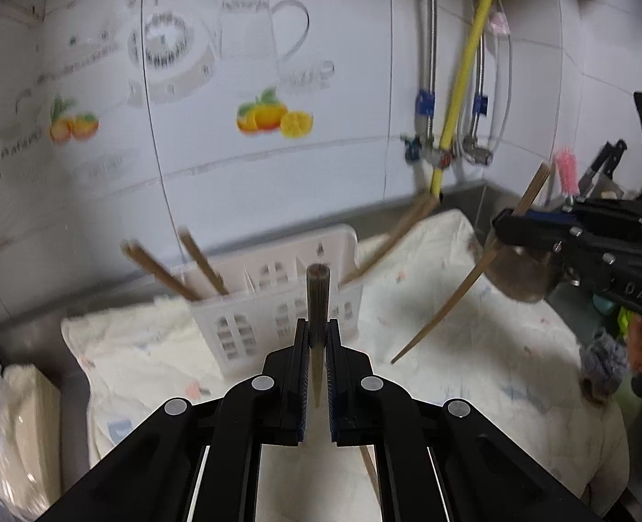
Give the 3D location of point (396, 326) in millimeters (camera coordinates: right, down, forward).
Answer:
(109, 94, 392)

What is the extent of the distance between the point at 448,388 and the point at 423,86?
1.472 ft

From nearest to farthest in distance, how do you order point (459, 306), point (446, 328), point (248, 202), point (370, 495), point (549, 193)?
1. point (370, 495)
2. point (248, 202)
3. point (446, 328)
4. point (459, 306)
5. point (549, 193)

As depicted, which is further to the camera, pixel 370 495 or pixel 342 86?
pixel 342 86

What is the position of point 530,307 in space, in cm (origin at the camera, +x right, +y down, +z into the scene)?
(37.3, 8.4, 39.6)

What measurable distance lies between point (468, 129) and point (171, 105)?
0.486 meters

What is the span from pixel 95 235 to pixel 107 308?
9.4 cm

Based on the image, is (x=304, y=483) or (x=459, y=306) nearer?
(x=304, y=483)

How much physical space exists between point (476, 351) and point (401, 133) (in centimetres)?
35.1

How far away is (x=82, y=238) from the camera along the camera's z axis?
254mm

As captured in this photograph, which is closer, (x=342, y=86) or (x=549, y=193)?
(x=342, y=86)

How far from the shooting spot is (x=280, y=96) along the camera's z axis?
29.5cm

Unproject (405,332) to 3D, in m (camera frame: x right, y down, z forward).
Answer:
(0.120, 0.102, 0.380)

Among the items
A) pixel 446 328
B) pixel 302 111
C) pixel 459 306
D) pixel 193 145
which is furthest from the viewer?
pixel 459 306

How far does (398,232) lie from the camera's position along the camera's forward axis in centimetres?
27.5

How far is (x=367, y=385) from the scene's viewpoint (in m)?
0.079

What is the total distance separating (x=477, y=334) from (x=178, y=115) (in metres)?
0.485

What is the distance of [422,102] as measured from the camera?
363mm

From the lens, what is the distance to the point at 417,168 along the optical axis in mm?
467

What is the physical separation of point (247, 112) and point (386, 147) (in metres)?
0.226

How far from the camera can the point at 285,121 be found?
1.037 ft

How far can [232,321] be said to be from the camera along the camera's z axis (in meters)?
0.257

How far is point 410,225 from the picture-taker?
0.267 m
